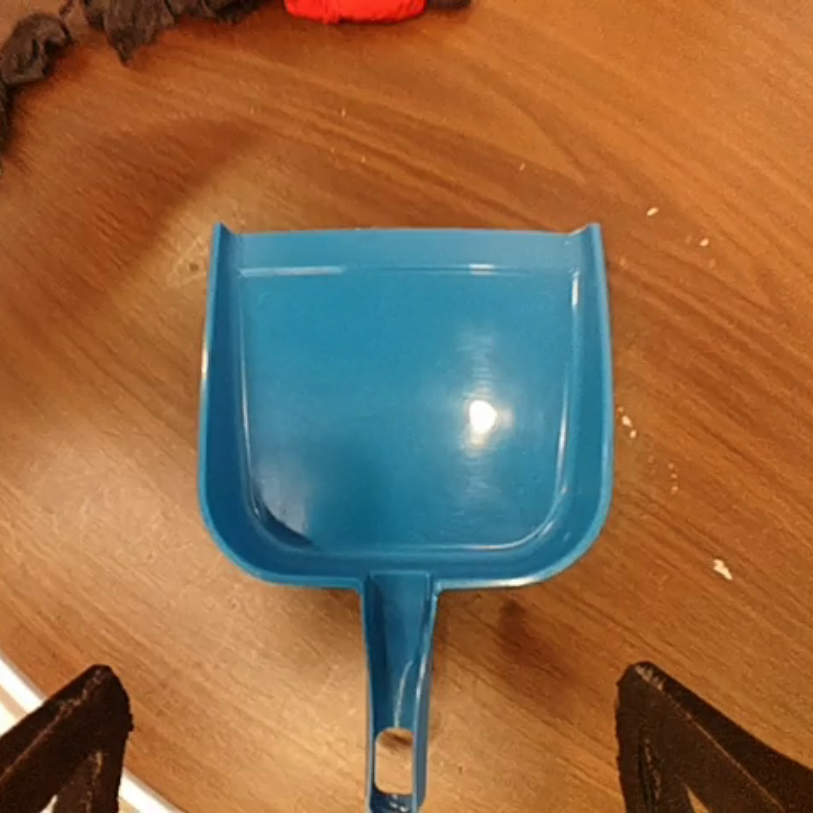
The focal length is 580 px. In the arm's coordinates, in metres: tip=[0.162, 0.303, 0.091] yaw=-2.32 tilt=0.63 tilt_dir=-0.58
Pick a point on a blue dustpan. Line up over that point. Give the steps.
Blue dustpan: pixel (407, 388)
Going straight down, the gripper lands at: (398, 647)
Error right in the image ≈ 0.003 m
Error up in the image ≈ 0.075 m
Image right, in the arm's axes = (cos(yaw), sin(yaw)) = (cos(-2.32), sin(-2.32)) = (-0.681, -0.732)
Image up, in the arm's axes = (-sin(yaw), cos(yaw)) = (0.732, -0.681)
Move = error right × image right + error up × image up = 0.003 × (-0.681, -0.732) + 0.075 × (0.732, -0.681) = (0.053, -0.053) m
New position = tip + move = (0.162, 0.303) + (0.053, -0.053) = (0.215, 0.250) m
Distance to move = √(0.053² + (-0.053)²) = 0.075 m
Lined up before the move (within 0.02 m)? 0.075 ≥ 0.02, so no
